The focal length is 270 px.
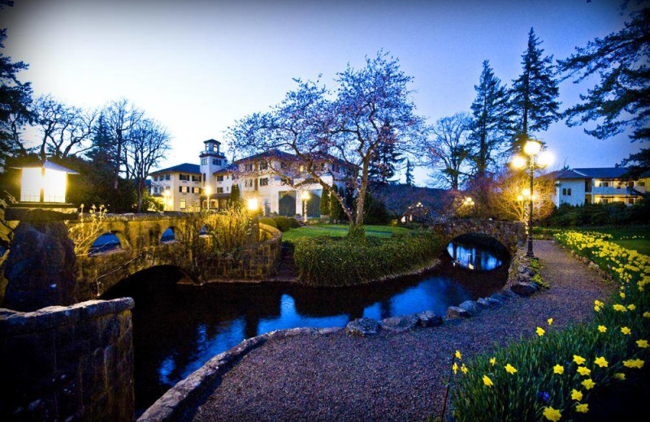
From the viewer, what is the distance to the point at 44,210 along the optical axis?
2.95 metres

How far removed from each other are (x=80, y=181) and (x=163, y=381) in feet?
81.0

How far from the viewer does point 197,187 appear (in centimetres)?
4731

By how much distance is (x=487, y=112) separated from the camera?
2773cm

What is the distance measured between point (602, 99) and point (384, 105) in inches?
320

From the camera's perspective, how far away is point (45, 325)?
2006 millimetres

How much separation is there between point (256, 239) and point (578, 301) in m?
12.3

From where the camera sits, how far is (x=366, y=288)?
11.5m

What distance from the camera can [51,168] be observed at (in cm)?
322

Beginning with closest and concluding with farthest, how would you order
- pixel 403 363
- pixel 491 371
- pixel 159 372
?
1. pixel 491 371
2. pixel 403 363
3. pixel 159 372

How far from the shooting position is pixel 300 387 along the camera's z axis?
12.6 feet

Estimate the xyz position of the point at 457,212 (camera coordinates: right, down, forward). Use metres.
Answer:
(12.91, 0.12, 26.00)

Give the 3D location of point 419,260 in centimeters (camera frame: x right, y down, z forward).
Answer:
(543, 287, 1534)

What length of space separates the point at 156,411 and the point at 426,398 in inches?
132

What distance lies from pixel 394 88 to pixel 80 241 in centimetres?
1368

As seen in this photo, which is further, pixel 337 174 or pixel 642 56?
pixel 337 174

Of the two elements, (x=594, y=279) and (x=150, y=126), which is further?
(x=150, y=126)

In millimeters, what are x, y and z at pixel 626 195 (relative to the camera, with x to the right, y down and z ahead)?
(43647, -2297, 38781)

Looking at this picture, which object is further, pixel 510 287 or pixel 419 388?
pixel 510 287

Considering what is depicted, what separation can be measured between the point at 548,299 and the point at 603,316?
333 cm

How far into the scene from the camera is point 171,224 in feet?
34.0

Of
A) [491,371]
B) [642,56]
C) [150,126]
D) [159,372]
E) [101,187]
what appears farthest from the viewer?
[150,126]

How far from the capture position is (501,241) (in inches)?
734
